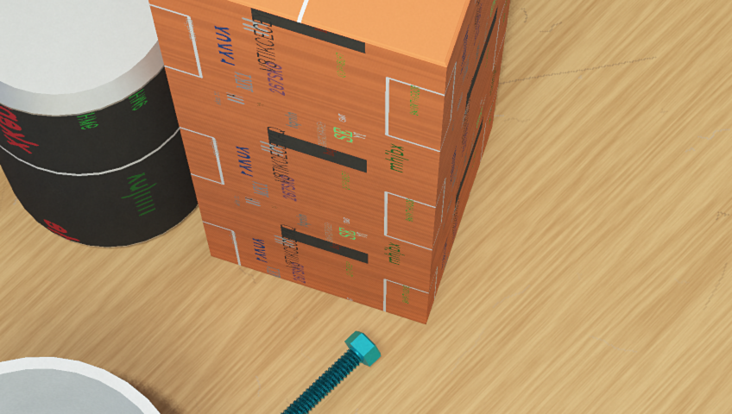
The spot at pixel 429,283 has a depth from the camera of 62.2 cm.
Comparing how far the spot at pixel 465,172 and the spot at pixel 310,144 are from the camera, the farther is the spot at pixel 465,172.
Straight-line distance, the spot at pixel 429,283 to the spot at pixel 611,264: 7.4 cm.
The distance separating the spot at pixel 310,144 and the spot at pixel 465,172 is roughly 9.5 cm.
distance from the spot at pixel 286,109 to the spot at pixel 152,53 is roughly 5.3 cm
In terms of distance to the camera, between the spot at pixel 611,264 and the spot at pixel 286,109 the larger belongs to the spot at pixel 611,264.
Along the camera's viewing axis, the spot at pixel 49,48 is 56.1 cm out.
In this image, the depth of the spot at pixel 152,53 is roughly 56.2 cm.
